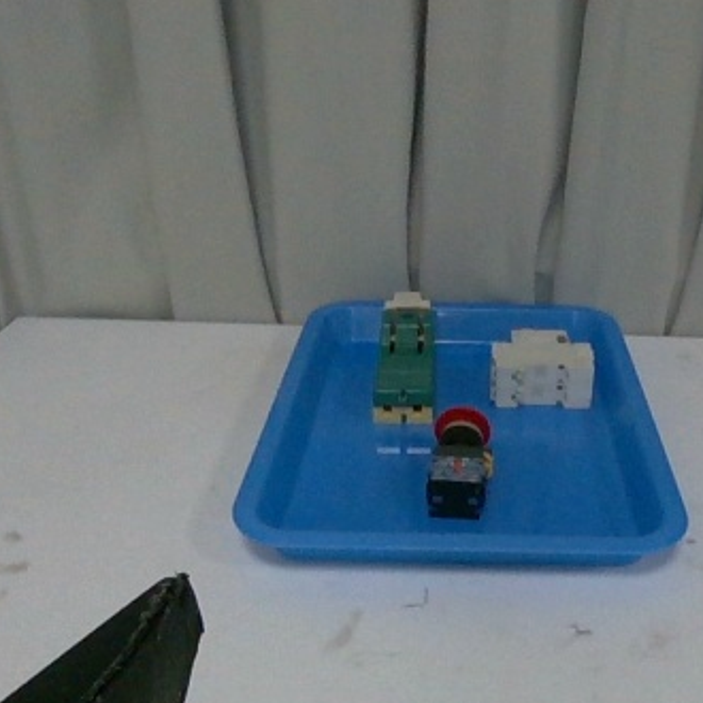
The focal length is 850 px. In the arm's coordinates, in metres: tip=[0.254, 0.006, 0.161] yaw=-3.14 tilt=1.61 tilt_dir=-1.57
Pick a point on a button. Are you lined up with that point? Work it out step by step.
Button: pixel (459, 465)
Where the gripper would land if it went straight down: below the picture
Offset right in the picture ≈ 0.001 m
Offset up in the picture ≈ 0.366 m
Picture right, in the arm's axes = (cos(yaw), sin(yaw)) = (cos(-3.14), sin(-3.14)) = (-1.000, -0.002)
Picture up, in the arm's axes = (-sin(yaw), cos(yaw)) = (0.002, -1.000)
Move = offset right · picture right + offset up · picture up = 0.001 · (-1.000, -0.002) + 0.366 · (0.002, -1.000) = (0.000, -0.366) m
New position = tip + move = (0.254, 0.006) + (0.000, -0.366) = (0.254, -0.360) m
Distance to move = √(0.000² + (-0.366)²) = 0.366 m
Lined up (within 0.02 m)? 0.366 ≥ 0.02, so no
